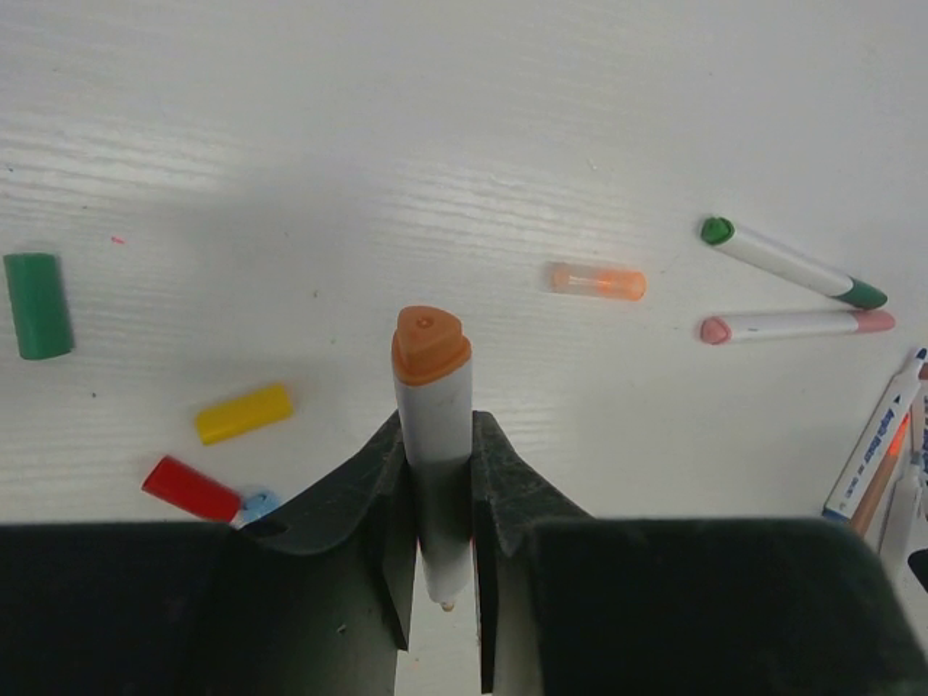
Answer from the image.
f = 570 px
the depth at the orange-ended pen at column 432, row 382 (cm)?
Roughly 10 cm from the viewpoint.
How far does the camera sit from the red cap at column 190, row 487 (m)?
Its depth is about 0.19 m.
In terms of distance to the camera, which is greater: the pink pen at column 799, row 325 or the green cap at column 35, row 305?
The pink pen, by depth.
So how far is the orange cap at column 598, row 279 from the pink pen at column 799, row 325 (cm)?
Roughly 12 cm.
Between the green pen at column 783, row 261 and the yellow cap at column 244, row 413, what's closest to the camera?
The yellow cap.
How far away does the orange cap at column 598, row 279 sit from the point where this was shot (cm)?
The camera is 23 cm from the orange cap at column 598, row 279.
